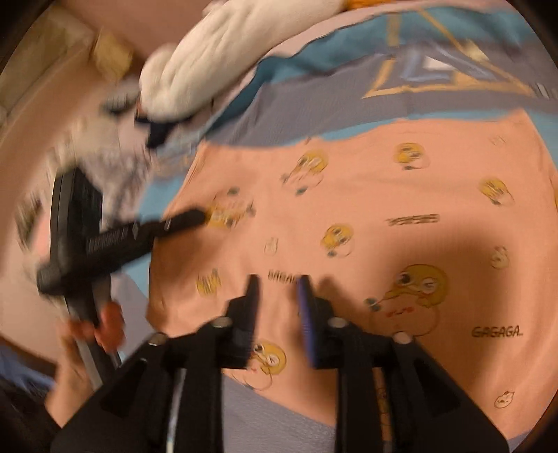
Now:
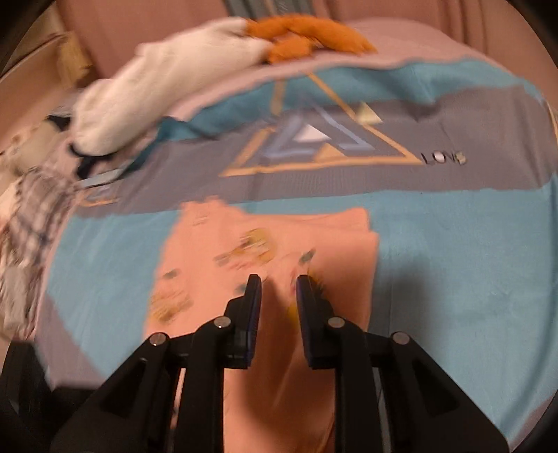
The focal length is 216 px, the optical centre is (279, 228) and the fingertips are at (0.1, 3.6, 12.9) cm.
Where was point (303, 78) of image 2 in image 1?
[414, 13]
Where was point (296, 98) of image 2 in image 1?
[410, 32]
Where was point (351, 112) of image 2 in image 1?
[460, 48]
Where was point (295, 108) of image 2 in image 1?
[411, 42]
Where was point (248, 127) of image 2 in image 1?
[366, 60]
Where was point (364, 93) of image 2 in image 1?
[467, 31]
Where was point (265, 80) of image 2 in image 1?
[374, 14]
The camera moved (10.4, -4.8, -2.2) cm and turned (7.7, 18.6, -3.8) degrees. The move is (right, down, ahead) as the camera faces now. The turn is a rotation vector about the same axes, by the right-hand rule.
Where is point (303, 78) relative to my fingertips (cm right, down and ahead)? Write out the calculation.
Match in image 1: (414, 13)
Lens distortion: too large to triangulate
Depth by eye ~ 22.3 cm
Right of the camera ~ 3.1 cm
Down from the camera ~ -19.1 cm
Offset = (right, down, depth) - fingertips = (3.1, -19.1, 22.3) - (0.1, 3.6, 12.9) = (3.0, -22.7, 9.4) cm
Would the fingertips close on that exact spot? no
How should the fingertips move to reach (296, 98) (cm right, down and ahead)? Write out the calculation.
Match in image 1: (410, 32)
Lens distortion: too large to triangulate
Depth by eye ~ 24.9 cm
Right of the camera ~ 2.2 cm
Down from the camera ~ -17.5 cm
Offset = (right, down, depth) - fingertips = (2.2, -17.5, 24.9) - (0.1, 3.6, 12.9) = (2.1, -21.1, 12.0) cm
Would the fingertips close on that exact spot? no
